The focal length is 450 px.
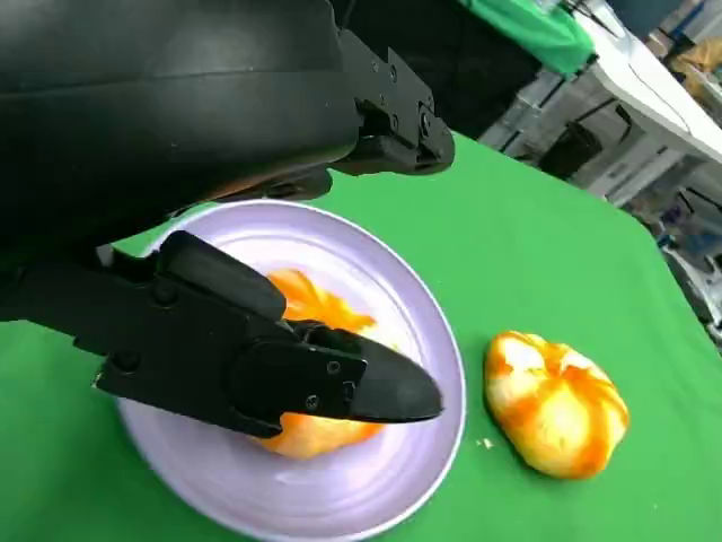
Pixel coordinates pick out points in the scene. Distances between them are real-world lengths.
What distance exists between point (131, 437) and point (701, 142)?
1078 mm

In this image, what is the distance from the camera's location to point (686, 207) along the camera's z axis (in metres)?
1.915

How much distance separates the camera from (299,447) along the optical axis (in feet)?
0.665

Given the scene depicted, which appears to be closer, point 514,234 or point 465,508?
point 465,508

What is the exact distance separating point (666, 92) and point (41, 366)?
4.047ft

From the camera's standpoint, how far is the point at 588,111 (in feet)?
7.468

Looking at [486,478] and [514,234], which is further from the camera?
[514,234]

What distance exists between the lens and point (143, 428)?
18.4cm

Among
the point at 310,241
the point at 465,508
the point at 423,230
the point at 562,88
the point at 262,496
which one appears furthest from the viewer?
the point at 562,88

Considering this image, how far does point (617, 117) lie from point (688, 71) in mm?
598

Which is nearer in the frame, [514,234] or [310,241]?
[310,241]

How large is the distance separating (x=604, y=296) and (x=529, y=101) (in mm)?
515

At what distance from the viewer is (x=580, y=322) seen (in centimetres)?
40.0

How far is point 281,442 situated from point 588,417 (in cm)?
18.8

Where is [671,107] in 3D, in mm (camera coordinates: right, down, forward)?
(640, -348, 923)

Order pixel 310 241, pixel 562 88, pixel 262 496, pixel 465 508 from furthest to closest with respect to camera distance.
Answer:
pixel 562 88 → pixel 310 241 → pixel 465 508 → pixel 262 496

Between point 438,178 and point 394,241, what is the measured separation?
0.121 m

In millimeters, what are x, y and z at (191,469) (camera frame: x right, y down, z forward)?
(-75, 84, 188)

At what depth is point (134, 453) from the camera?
0.190 m

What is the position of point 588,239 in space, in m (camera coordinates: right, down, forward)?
(0.252, -0.037, 0.504)

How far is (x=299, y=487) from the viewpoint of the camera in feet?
0.681

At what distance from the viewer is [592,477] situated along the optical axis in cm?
29.8

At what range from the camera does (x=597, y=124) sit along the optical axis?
2.249 m
